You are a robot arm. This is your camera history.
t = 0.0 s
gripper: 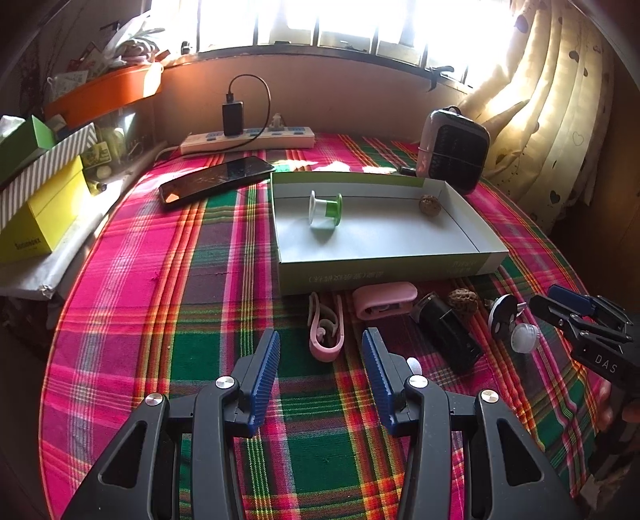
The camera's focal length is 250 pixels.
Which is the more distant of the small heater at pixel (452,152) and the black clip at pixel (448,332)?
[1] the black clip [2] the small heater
2
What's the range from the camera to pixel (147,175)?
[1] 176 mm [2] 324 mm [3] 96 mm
2
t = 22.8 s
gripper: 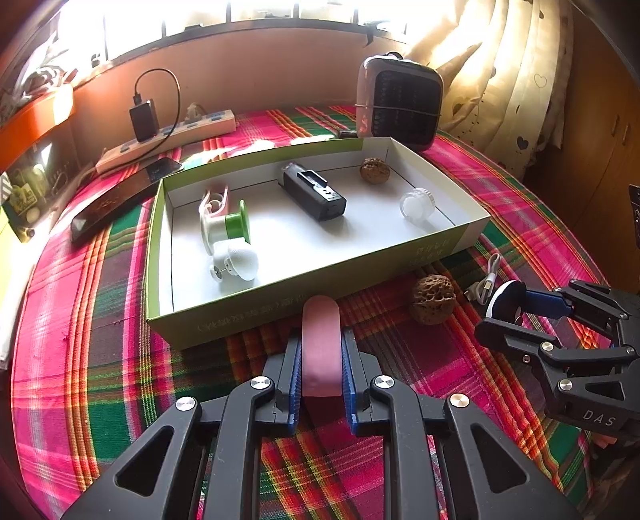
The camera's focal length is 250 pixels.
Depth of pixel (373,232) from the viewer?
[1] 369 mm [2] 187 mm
2
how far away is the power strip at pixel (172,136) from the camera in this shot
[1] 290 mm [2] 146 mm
1
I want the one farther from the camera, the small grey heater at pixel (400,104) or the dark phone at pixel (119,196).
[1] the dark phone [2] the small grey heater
2
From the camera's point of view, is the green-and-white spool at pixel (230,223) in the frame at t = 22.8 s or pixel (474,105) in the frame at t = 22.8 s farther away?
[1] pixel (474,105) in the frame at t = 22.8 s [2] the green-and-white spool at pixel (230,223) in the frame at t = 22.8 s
1
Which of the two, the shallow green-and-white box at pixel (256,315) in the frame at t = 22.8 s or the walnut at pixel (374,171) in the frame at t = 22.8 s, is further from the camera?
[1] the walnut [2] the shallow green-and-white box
1
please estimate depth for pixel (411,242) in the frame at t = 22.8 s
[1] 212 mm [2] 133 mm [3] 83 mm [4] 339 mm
2
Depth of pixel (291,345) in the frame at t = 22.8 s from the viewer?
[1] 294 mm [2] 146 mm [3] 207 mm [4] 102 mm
4
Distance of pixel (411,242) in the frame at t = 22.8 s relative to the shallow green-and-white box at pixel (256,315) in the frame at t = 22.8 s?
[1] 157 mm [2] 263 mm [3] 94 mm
3
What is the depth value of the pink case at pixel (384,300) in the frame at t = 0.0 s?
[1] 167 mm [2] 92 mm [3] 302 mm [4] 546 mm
1
